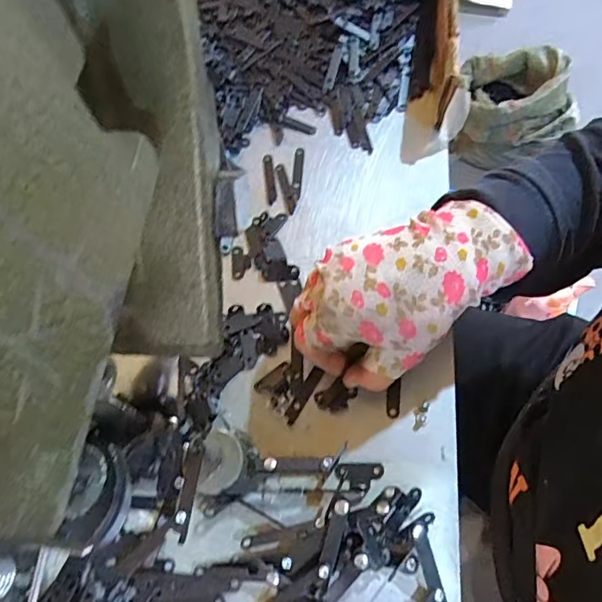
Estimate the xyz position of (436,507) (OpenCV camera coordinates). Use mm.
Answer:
(82, 125, 295)

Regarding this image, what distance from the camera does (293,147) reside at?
1.433 ft

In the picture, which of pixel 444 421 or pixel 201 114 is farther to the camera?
pixel 444 421

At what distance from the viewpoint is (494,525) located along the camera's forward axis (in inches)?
17.13

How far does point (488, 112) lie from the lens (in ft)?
3.968

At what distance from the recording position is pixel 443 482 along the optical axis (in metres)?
0.300

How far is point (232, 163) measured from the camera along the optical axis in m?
0.429

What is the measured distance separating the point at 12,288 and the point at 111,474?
0.220 feet

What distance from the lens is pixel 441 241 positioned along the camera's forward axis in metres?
0.270

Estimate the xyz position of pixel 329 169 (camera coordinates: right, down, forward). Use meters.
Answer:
(0.024, -0.112, 0.419)

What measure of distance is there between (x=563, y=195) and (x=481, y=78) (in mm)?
1232

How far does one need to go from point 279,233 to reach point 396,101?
0.558 ft

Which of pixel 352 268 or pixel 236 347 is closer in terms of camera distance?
pixel 352 268

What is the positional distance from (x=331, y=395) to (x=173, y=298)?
17.7cm

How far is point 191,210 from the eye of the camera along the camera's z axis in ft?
0.538

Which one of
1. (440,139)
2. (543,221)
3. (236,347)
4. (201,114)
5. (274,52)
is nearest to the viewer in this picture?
(201,114)

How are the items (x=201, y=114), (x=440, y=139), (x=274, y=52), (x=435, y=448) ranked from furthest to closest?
1. (x=274, y=52)
2. (x=440, y=139)
3. (x=435, y=448)
4. (x=201, y=114)

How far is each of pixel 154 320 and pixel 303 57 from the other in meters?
0.377

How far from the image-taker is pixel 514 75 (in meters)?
1.288

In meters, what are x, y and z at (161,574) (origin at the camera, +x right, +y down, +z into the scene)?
(-0.084, 0.164, 0.297)

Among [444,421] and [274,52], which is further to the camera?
[274,52]

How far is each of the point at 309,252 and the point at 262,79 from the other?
0.624ft

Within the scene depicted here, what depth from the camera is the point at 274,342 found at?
35.4cm
